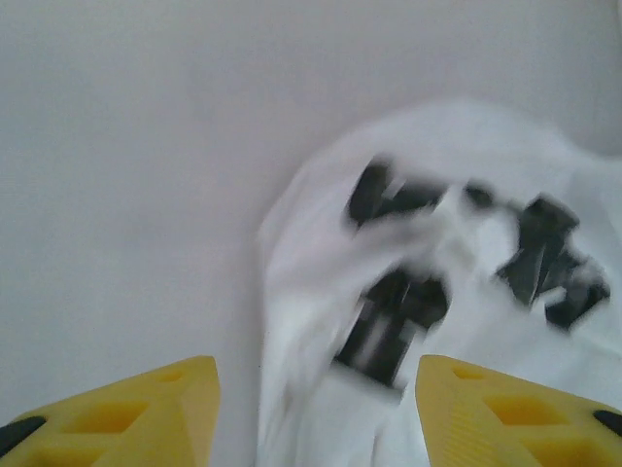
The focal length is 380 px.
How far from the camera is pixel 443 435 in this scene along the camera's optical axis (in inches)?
3.03

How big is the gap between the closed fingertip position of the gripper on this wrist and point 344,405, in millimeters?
214

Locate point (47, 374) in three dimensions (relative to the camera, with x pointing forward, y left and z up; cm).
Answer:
(26.5, 18.5, -9.9)

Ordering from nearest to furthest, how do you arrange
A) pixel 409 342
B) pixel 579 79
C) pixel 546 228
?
pixel 409 342 → pixel 546 228 → pixel 579 79

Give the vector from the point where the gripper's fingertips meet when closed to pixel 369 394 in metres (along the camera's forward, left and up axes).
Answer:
(0.190, -0.042, -0.085)

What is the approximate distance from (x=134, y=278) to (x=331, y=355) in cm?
15.9

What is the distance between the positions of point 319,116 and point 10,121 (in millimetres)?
244

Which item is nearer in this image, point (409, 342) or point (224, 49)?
point (409, 342)

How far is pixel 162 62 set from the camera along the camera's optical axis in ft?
1.048

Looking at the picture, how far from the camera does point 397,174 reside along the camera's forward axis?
1.087 ft

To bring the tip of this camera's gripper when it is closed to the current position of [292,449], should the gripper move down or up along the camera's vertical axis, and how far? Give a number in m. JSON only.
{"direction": "down", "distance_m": 0.123}

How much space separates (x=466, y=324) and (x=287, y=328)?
148 millimetres

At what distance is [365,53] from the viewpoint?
1.146 feet

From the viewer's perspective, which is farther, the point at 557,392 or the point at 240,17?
the point at 240,17

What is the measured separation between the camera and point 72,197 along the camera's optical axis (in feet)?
0.949

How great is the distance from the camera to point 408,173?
1.093 feet

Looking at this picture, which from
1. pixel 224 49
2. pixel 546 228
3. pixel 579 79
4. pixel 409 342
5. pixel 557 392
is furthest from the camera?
pixel 579 79

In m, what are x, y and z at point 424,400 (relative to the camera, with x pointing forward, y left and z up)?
(0.090, -0.027, -0.039)

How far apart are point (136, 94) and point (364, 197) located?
205 mm

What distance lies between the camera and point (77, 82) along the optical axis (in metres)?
0.306

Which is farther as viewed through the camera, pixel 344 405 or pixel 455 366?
pixel 344 405

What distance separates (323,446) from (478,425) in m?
0.253

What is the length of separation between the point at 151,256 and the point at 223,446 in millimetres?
148

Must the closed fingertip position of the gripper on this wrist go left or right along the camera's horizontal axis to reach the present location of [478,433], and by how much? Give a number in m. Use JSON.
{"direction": "right", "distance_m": 0.025}

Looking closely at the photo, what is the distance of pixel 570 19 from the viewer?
0.391 meters

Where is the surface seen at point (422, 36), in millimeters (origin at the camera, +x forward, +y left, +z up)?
(362, -106, 187)

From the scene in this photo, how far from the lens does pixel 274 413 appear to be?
0.921 feet
